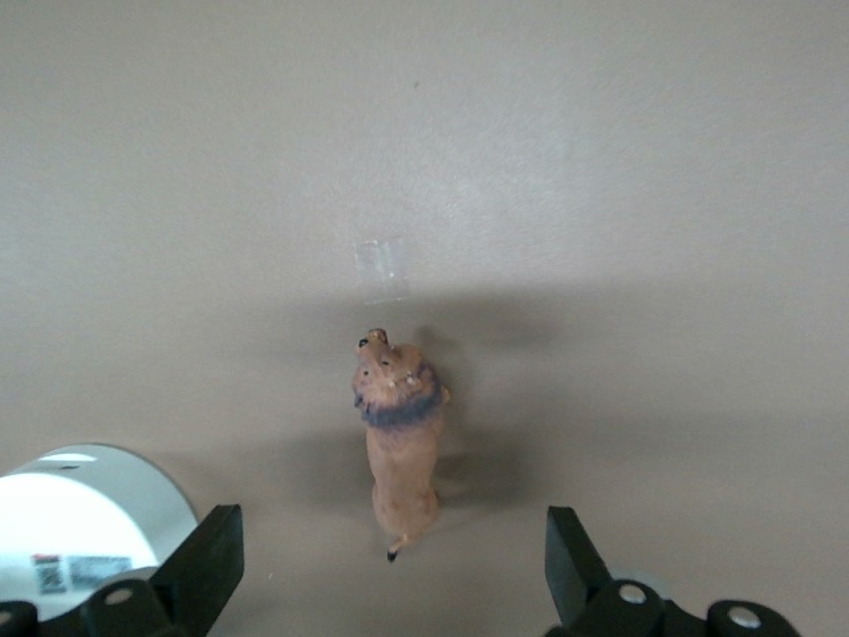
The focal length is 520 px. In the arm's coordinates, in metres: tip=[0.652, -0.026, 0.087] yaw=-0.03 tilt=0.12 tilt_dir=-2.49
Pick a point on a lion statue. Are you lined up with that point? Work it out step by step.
Lion statue: at (398, 445)
Where the gripper would land: (414, 455)
Gap right in the image: about -0.005 m
Gap up in the image: about 0.006 m
Image right, in the arm's axes = (cos(yaw), sin(yaw)) = (cos(-0.03), sin(-0.03)) = (1.000, -0.030)
Image up, in the arm's axes = (-sin(yaw), cos(yaw)) = (0.030, 1.000)
Move = gap right * image right + gap up * image up = -0.005 * (1.000, -0.030) + 0.006 * (0.030, 1.000) = (-0.005, 0.006) m
Goal = tip + move = (0.652, -0.026) + (-0.005, 0.006) = (0.647, -0.020) m
Length of the move = sqrt((-0.005)^2 + 0.006^2) = 0.008 m
Lined up (within 0.02 m)? 0.008 < 0.02, so yes
